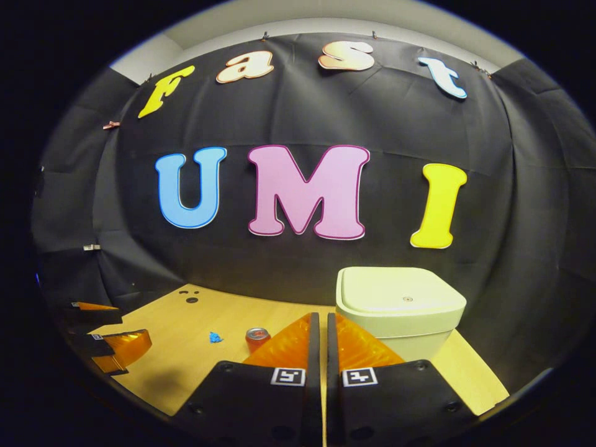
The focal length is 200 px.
Q1. Quick one: depth of the spot at (247, 352) (cm)? A rough figure will do. Digits only.
A1. 43

Q2. Quick one: depth of the spot at (341, 298) (cm)? A rough figure will do. Digits only.
A2. 27

Q3. Quick one: depth of the spot at (303, 128) (cm)? A rough figure will do. Digits only.
A3. 52

Q4. Quick one: depth of the spot at (407, 244) (cm)? A rough figure will do. Digits only.
A4. 54

Q5. Quick one: depth of the spot at (359, 245) (cm)? A rough figure will do. Digits only.
A5. 57

